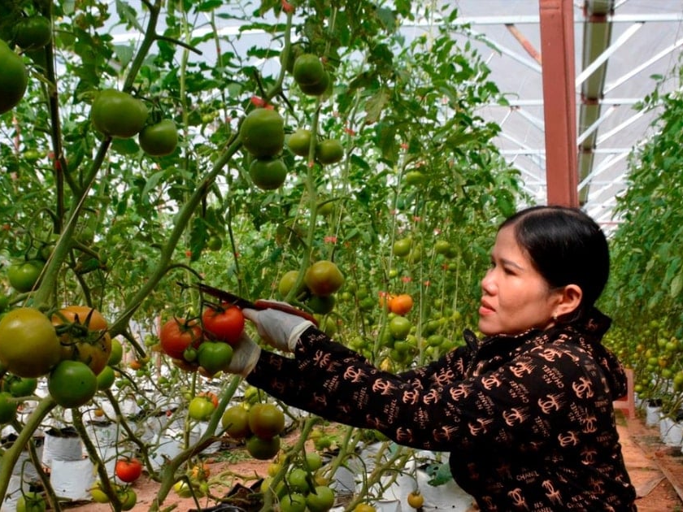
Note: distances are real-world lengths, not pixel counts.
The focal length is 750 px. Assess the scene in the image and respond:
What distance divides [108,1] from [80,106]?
790mm

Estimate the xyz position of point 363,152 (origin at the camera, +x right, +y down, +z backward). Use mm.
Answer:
(90, -439, -3165)

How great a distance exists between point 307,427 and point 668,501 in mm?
3103

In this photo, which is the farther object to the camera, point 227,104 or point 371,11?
point 227,104

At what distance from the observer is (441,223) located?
3214 millimetres

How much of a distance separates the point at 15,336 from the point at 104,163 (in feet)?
6.29

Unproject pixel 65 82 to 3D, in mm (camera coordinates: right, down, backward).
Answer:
(-1150, -723, -3063)

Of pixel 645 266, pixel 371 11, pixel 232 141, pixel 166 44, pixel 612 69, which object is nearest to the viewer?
pixel 232 141

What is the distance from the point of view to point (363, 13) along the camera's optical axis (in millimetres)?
1401

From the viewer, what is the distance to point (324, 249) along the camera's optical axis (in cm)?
232

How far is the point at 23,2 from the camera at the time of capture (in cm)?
83

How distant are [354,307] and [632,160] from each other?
600cm

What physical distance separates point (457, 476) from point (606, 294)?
629 centimetres

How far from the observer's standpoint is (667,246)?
296 centimetres

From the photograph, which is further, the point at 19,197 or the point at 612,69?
the point at 612,69

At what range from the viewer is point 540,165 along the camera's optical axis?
12.4m

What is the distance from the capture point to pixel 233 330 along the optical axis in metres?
1.09

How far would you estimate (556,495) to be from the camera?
1.26 metres

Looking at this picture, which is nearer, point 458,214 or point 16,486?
point 458,214

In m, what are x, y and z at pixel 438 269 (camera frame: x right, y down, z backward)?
(0.47, 0.07, -3.65)

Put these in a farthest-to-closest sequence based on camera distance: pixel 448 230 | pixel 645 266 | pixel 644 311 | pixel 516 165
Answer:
pixel 516 165
pixel 644 311
pixel 645 266
pixel 448 230

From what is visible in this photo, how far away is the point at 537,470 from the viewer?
1271 mm

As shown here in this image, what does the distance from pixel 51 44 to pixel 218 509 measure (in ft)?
4.95
